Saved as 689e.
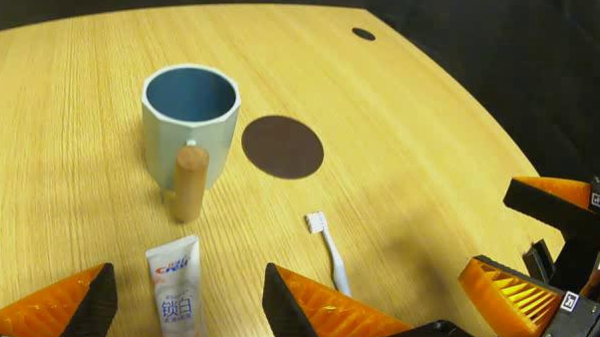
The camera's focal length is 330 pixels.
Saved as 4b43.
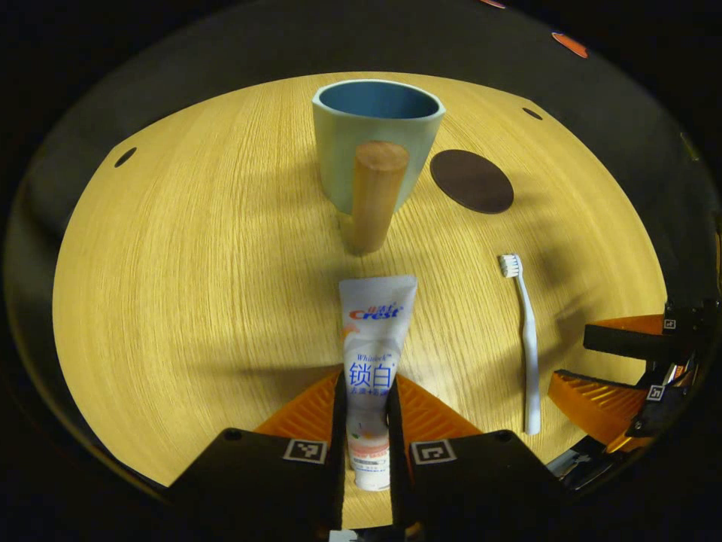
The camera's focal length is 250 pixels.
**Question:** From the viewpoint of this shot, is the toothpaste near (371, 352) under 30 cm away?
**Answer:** yep

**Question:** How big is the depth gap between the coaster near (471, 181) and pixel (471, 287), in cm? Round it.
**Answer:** 3 cm

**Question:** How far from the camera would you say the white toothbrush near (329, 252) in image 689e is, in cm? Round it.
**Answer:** 30 cm

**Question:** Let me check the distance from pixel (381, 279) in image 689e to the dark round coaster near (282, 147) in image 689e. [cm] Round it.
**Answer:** 19 cm

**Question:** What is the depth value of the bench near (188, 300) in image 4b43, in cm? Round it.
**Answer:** 16 cm

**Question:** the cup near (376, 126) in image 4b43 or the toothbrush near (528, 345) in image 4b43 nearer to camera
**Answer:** the cup

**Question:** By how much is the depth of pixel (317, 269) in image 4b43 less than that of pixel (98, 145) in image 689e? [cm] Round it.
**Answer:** 11 cm

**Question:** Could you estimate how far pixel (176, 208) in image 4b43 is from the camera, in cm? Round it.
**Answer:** 18 cm

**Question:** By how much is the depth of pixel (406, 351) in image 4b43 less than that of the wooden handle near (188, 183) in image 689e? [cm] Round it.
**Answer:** 5 cm

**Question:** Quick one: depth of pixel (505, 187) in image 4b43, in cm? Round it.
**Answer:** 21 cm

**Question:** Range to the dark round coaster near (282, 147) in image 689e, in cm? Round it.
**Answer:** 36 cm

